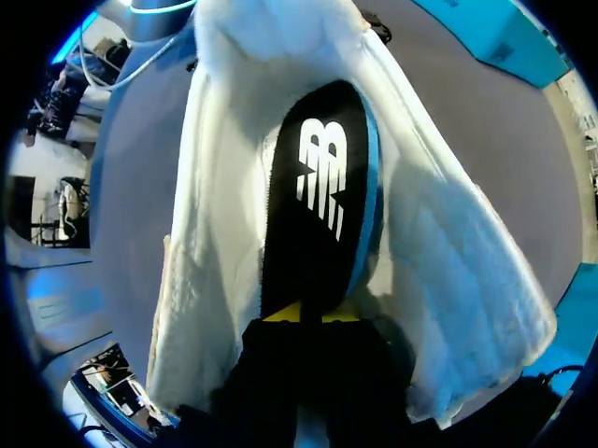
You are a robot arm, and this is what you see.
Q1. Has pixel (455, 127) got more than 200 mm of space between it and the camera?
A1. no

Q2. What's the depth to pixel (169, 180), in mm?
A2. 142 mm

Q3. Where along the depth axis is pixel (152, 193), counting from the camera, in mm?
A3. 144 mm

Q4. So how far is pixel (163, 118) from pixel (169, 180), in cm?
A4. 8.6 cm

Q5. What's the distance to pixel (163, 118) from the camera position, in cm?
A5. 14.5 cm

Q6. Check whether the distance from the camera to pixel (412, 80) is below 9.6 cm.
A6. no

